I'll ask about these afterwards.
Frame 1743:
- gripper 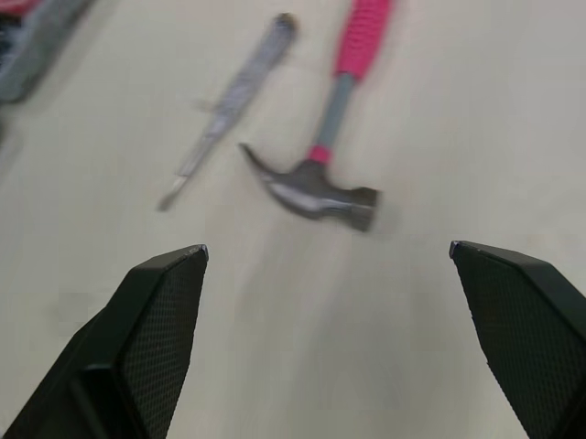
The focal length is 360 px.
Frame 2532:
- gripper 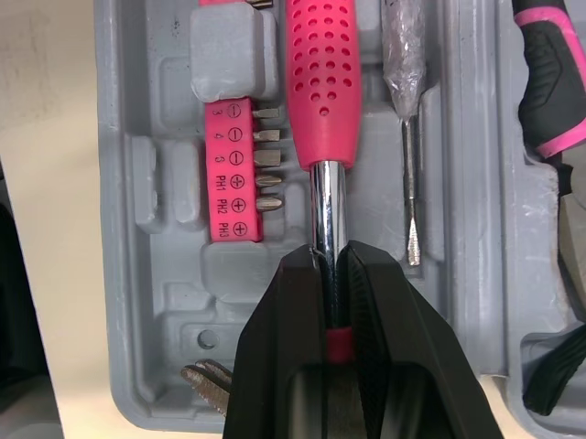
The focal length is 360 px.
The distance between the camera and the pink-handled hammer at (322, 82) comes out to 10.0 centimetres.
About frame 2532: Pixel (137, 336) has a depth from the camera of 12.1 centimetres.
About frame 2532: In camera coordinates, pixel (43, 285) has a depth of 14.8 centimetres.
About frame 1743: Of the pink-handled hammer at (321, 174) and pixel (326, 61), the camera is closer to the pink-handled hammer at (321, 174).
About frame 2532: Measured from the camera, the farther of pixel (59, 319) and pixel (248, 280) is pixel (59, 319).
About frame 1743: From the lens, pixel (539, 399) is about 6.6 centimetres away.
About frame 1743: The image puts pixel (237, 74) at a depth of 22.2 centimetres.
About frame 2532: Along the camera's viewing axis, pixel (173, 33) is 13.6 centimetres out.
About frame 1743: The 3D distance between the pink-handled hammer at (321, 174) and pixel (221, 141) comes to 6.6 centimetres.
